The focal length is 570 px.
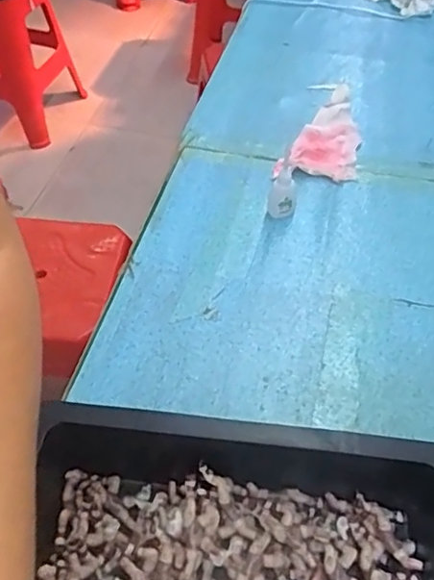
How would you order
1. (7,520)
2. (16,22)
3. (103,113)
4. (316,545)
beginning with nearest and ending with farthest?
(7,520), (316,545), (16,22), (103,113)

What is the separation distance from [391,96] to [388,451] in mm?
618

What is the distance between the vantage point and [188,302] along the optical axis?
0.611 m

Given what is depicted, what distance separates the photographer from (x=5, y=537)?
0.282 m

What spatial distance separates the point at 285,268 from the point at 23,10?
4.917ft

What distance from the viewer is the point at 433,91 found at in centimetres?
84.9

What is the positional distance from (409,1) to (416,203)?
0.512 m

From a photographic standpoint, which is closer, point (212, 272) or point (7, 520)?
point (7, 520)

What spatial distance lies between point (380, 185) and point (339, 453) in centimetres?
41.2

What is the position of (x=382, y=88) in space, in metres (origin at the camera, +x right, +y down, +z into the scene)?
(0.259, -0.315, 0.863)

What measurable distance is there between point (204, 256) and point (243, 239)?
5.2cm

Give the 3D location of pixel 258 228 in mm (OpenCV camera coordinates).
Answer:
(50, -74, 679)

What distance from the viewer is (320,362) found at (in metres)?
0.563

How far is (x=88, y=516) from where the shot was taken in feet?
1.469

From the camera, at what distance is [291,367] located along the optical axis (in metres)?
0.561

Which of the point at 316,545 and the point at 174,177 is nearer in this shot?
the point at 316,545

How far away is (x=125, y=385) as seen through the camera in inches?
21.86

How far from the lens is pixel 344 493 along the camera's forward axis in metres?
0.457

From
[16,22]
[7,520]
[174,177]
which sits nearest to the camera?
[7,520]

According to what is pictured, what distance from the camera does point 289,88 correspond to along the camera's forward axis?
860 mm

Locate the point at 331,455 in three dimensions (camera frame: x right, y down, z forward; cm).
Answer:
(8.2, 11.7, 41.6)

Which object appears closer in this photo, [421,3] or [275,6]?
[421,3]

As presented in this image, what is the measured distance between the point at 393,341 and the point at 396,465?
186 mm
